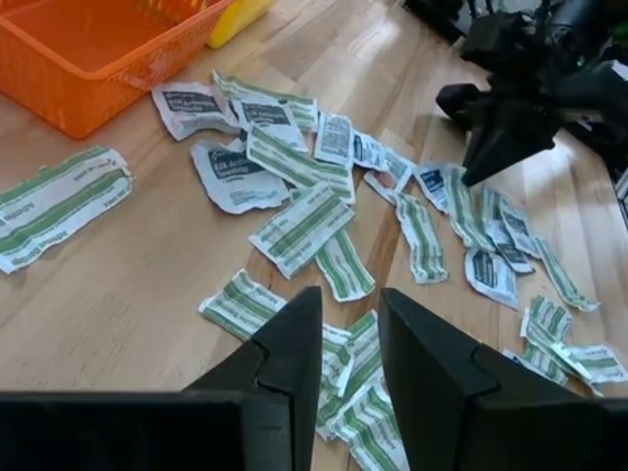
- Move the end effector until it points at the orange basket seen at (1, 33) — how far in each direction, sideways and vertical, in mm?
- Left: 143 mm; up: 77 mm.
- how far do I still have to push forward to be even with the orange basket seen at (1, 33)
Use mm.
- 101 mm.
